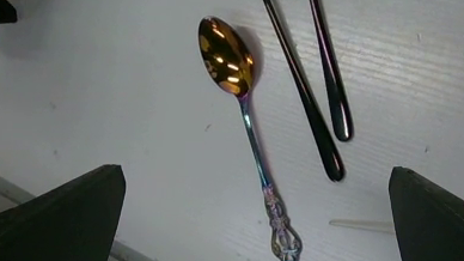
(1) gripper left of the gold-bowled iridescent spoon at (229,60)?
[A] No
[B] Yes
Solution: A
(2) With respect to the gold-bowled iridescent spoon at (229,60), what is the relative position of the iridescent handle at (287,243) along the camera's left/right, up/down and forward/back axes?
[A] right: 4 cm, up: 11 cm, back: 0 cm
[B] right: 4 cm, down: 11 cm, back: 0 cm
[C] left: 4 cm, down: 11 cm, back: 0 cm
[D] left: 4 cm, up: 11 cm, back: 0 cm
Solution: B
